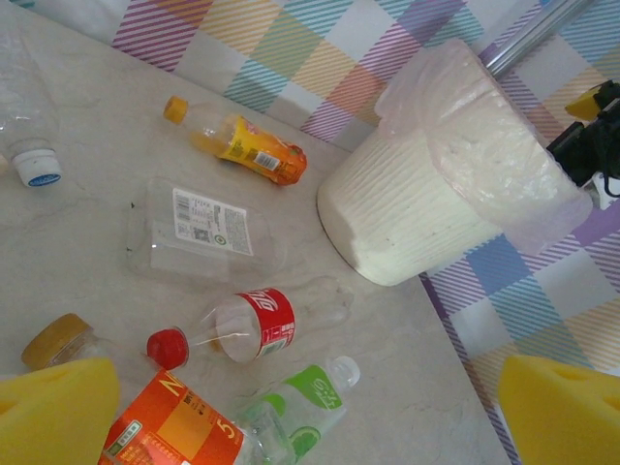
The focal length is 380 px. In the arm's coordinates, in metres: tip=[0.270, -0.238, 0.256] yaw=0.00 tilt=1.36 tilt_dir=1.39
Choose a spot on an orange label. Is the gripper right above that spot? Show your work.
Orange label: pixel (169, 426)
Where the gripper would land: below the image
Offset right in the image ≈ 0.039 m
Offset up in the image ≈ 0.050 m
Image right, in the arm's axes = (cos(yaw), sin(yaw)) = (cos(0.00), sin(0.00)) = (1.000, 0.000)
Image up, in the arm's axes = (-sin(yaw), cos(yaw)) = (0.000, 1.000)
Move = offset right × image right + offset up × image up = 0.039 × (1.000, 0.000) + 0.050 × (0.000, 1.000) = (0.039, 0.050) m
New position = tip + move = (0.270, -0.238) + (0.039, 0.050) = (0.309, -0.188) m
Distance to move = √(0.039² + 0.050²) = 0.063 m
Lined up (within 0.02 m)? 0.063 ≥ 0.02, so no
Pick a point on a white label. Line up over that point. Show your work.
White label: pixel (207, 222)
Where the gripper would land: below the image
Offset right in the image ≈ 0.027 m
Offset up in the image ≈ 0.239 m
Image right, in the arm's axes = (cos(yaw), sin(yaw)) = (cos(0.00), sin(0.00)) = (1.000, 0.000)
Image up, in the arm's axes = (-sin(yaw), cos(yaw)) = (0.000, 1.000)
Move = offset right × image right + offset up × image up = 0.027 × (1.000, 0.000) + 0.239 × (0.000, 1.000) = (0.027, 0.239) m
New position = tip + move = (0.270, -0.238) + (0.027, 0.239) = (0.297, 0.001) m
Distance to move = √(0.027² + 0.239²) = 0.241 m
Lined up already (within 0.02 m)? 0.241 ≥ 0.02, so no
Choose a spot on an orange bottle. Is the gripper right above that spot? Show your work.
Orange bottle: pixel (227, 136)
Where the gripper would land: below the image
Offset right in the image ≈ 0.019 m
Offset up in the image ≈ 0.400 m
Image right, in the arm's axes = (cos(yaw), sin(yaw)) = (cos(0.00), sin(0.00)) = (1.000, 0.000)
Image up, in the arm's axes = (-sin(yaw), cos(yaw)) = (0.000, 1.000)
Move = offset right × image right + offset up × image up = 0.019 × (1.000, 0.000) + 0.400 × (0.000, 1.000) = (0.019, 0.400) m
New position = tip + move = (0.270, -0.238) + (0.019, 0.400) = (0.289, 0.162) m
Distance to move = √(0.019² + 0.400²) = 0.400 m
Lined up (within 0.02 m)? 0.400 ≥ 0.02, so no
